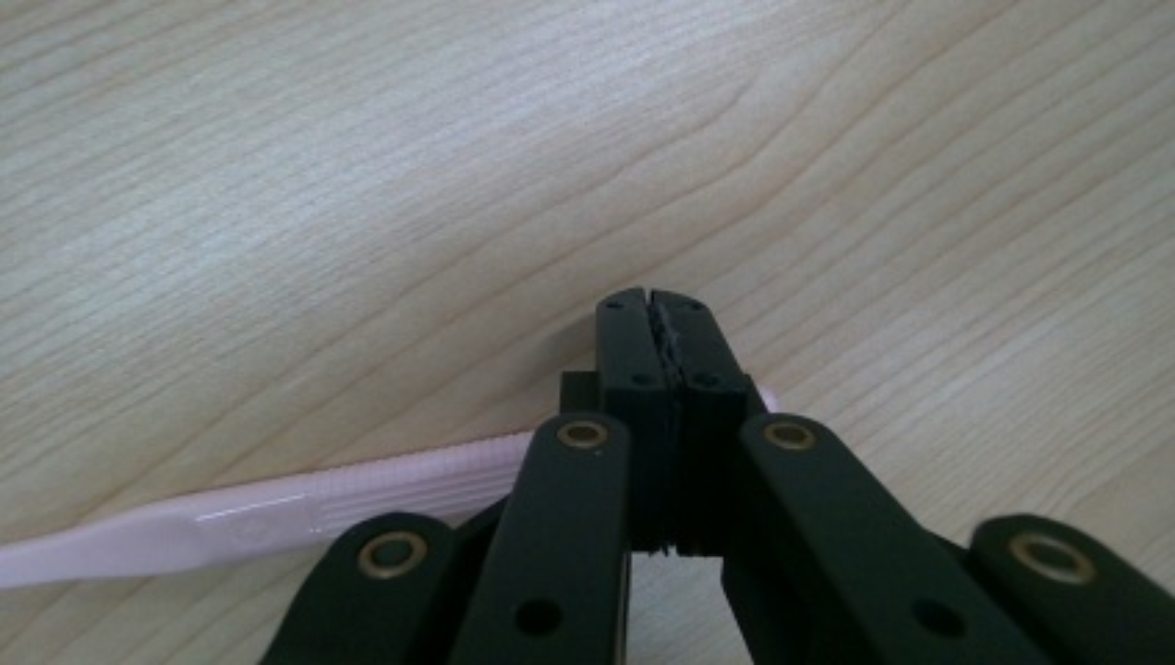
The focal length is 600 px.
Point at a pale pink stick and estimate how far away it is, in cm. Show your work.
Location: (278, 505)
Edges: (260, 484), (273, 552)
Size in pixels = sqrt((273 - 260)^2 + (552 - 484)^2) = 69 px
Physical size: about 1.2 cm
Distance from the camera = focal length * physical size / size in pixels = 600 * 1.2 / 69 = 10.4 cm
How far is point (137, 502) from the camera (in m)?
0.10
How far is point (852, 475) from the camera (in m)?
0.07
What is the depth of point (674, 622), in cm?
12.0
